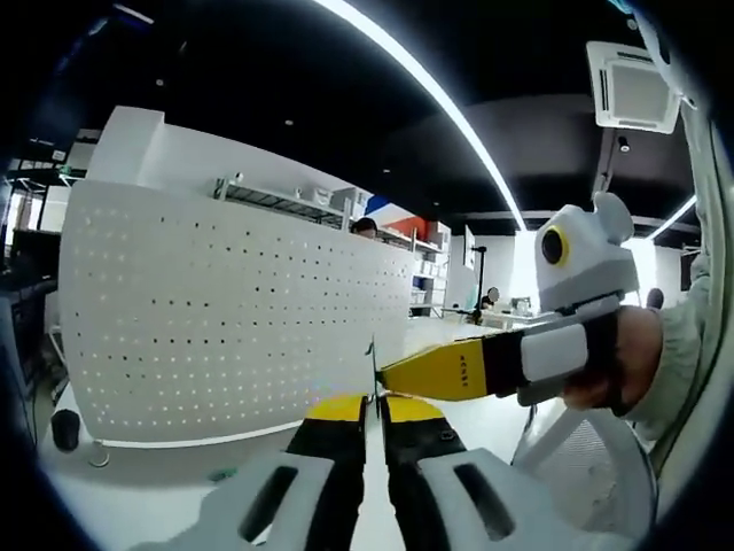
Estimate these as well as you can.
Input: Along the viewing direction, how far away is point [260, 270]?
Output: about 32.8 centimeters
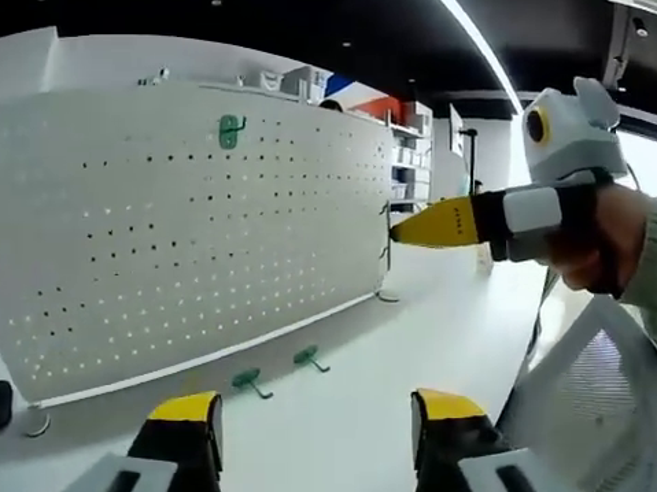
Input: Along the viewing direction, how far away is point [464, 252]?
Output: about 107.3 centimeters
